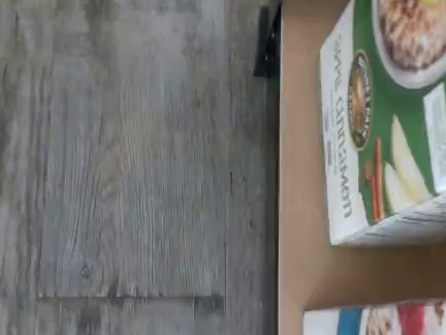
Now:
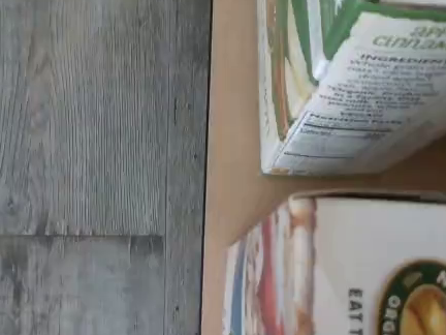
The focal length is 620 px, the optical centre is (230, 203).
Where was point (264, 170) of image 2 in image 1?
[334, 242]
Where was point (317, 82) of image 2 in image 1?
[437, 194]
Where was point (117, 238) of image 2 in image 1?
[182, 298]
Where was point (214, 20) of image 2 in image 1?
[281, 110]
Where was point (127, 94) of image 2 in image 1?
[188, 168]
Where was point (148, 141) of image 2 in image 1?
[207, 210]
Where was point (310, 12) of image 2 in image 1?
[431, 141]
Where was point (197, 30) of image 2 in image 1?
[249, 111]
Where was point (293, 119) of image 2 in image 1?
[394, 213]
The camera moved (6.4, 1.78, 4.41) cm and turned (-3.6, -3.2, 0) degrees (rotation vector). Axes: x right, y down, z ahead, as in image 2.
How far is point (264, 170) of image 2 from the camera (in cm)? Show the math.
In image 1: (334, 242)
Lens distortion: small
With the camera's turn undone = (334, 242) rotated by (3.6, 3.2, 0) degrees = (370, 203)
Shift in x = 370 - 264 = 106 px
Pixels from centre = 370 - 230 = 140 px
Depth = (focal length * move right - pixels from centre * move ahead) / shift = (620 * 6.4 - 140 * 4.41) / 106 = (3968 - 617.4) / 106 = 3350.6 / 106 = 31.6 cm
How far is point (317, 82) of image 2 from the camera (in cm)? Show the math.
In image 1: (437, 194)
Lens distortion: small
With the camera's turn undone = (437, 194) rotated by (3.6, 3.2, 0) degrees = (477, 154)
Shift in x = 477 - 317 = 160 px
Pixels from centre = 477 - 230 = 247 px
Depth = (focal length * move right - pixels from centre * move ahead) / shift = (620 * 6.4 - 247 * 4.41) / 160 = (3968 - 1089.27) / 160 = 2878.73 / 160 = 18.0 cm
